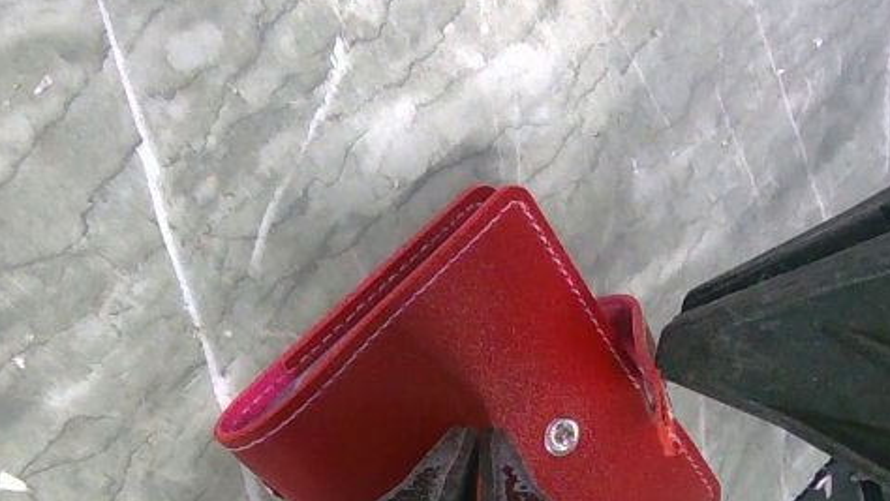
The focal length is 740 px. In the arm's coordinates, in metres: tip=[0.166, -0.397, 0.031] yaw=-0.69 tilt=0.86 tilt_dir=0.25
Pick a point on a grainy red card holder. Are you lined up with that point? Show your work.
Grainy red card holder: at (479, 329)
Going straight down, the gripper lands at: (452, 421)
Error right in the image ≈ -0.004 m
Error up in the image ≈ 0.025 m
Image right, in the arm's axes = (cos(yaw), sin(yaw)) = (cos(-0.69), sin(-0.69)) = (0.771, -0.637)
Image up, in the arm's axes = (-sin(yaw), cos(yaw)) = (0.637, 0.771)
Move = error right × image right + error up × image up = -0.004 × (0.771, -0.637) + 0.025 × (0.637, 0.771) = (0.013, 0.022) m
Target = tip + move = (0.166, -0.397) + (0.013, 0.022) = (0.179, -0.375) m
Distance to move = √(0.013² + 0.022²) = 0.026 m
Lined up (within 0.02 m)? 0.026 ≥ 0.02, so no
